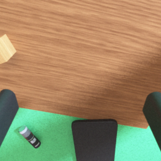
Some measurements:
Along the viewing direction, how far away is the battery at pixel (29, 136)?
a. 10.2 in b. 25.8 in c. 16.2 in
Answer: a. 10.2 in
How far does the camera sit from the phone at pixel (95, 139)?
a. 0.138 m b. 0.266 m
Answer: b. 0.266 m
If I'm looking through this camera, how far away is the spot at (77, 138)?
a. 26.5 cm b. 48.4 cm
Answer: a. 26.5 cm
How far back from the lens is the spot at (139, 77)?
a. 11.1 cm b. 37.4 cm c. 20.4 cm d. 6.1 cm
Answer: c. 20.4 cm
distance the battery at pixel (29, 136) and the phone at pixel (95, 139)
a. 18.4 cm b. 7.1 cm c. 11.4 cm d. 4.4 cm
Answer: c. 11.4 cm
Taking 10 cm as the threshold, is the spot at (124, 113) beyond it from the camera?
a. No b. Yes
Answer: b. Yes
